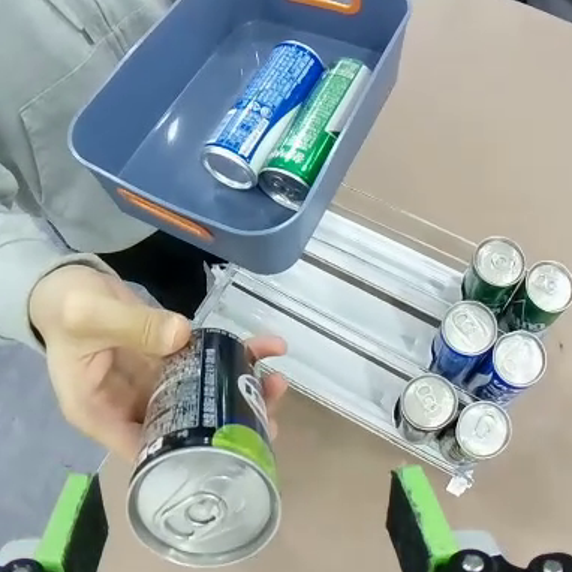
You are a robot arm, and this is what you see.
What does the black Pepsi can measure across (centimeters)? 4.7
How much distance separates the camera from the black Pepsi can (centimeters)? 18.3
